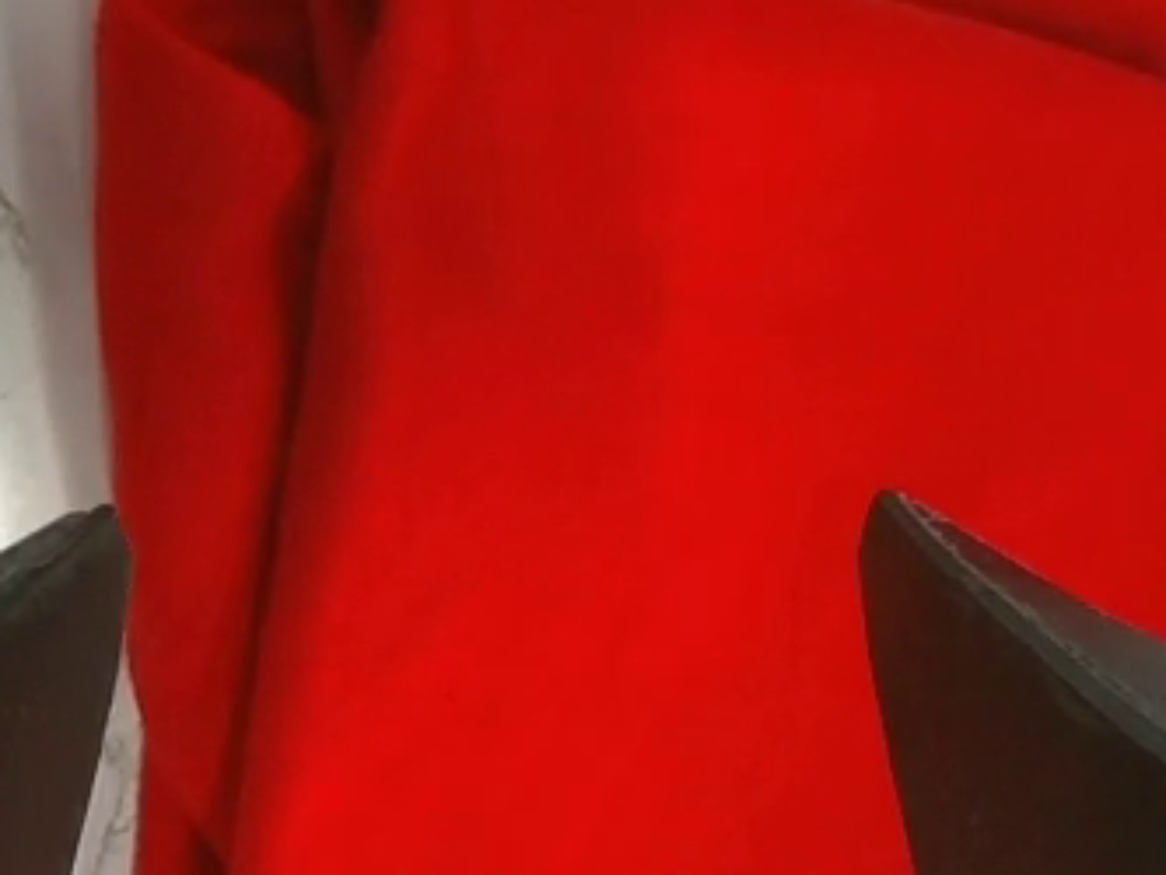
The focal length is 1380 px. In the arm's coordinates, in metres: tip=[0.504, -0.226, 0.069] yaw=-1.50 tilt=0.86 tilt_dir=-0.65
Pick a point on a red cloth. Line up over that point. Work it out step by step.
Red cloth: pixel (579, 225)
Where the gripper would land: (346, 469)
Offset right in the picture ≈ 0.038 m
Offset up in the picture ≈ 0.027 m
Picture right, in the arm's axes = (cos(yaw), sin(yaw)) = (cos(-1.50), sin(-1.50)) = (0.071, -0.997)
Picture up, in the arm's axes = (-sin(yaw), cos(yaw)) = (0.997, 0.071)
Move = offset right × picture right + offset up × picture up = 0.038 × (0.071, -0.997) + 0.027 × (0.997, 0.071) = (0.030, -0.036) m
New position = tip + move = (0.504, -0.226) + (0.030, -0.036) = (0.534, -0.262) m
Length of the move = √(0.030² + (-0.036)²) = 0.047 m
Already lined up (within 0.02 m)? 0.047 ≥ 0.02, so no
